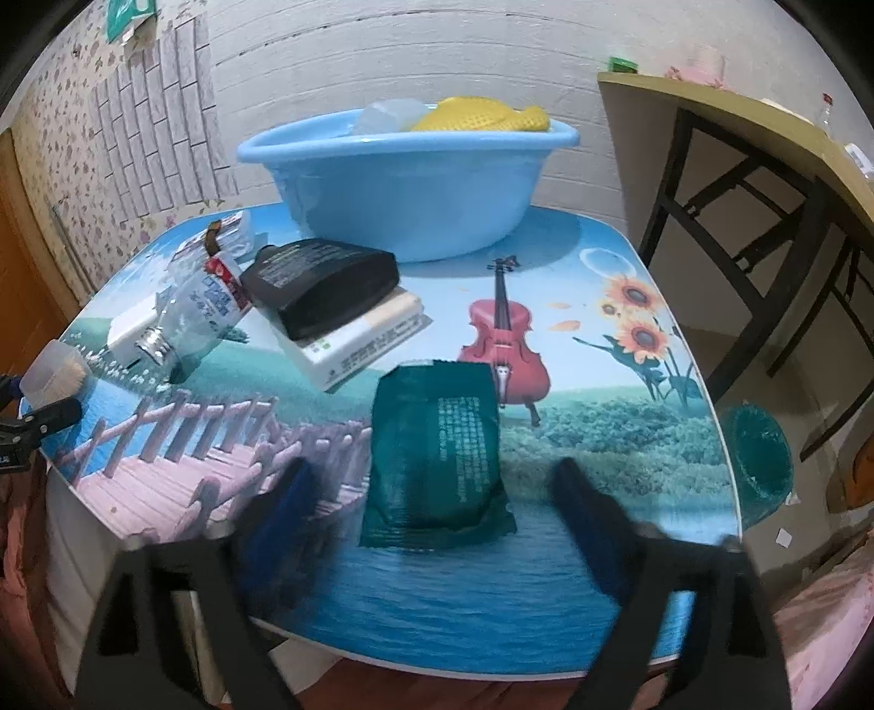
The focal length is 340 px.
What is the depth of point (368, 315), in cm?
14.8
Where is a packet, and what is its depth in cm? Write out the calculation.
Location: (437, 465)
Endpoints: (371, 455), (499, 455)
Size in pixels = 499 - 371 = 128 px
True size ≈ 4.7 cm
Depth = focal length * true size / size in pixels = 340 * 4.7 / 128 = 12.5 cm
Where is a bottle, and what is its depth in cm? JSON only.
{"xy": [192, 317], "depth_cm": 15.2}
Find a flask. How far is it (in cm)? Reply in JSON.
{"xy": [328, 284], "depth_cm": 13.0}
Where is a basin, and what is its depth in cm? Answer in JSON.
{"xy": [405, 181], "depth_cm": 15.2}
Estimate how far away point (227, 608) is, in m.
0.044
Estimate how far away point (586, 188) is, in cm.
64.0
